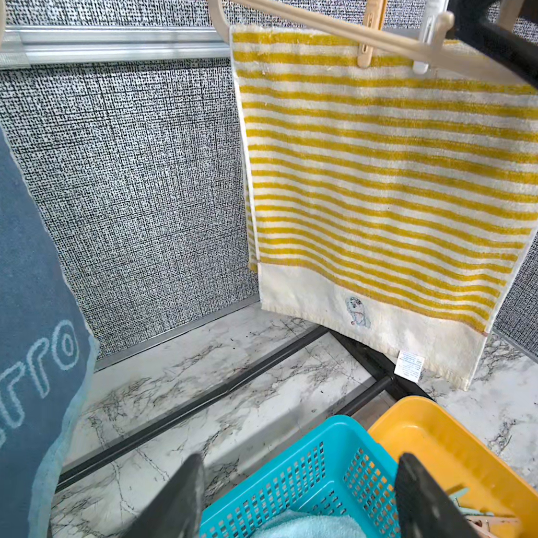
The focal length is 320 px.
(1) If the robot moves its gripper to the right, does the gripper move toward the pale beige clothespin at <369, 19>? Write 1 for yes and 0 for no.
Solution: 1
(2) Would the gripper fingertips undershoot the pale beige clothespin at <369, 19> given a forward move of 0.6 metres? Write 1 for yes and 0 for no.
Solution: 0
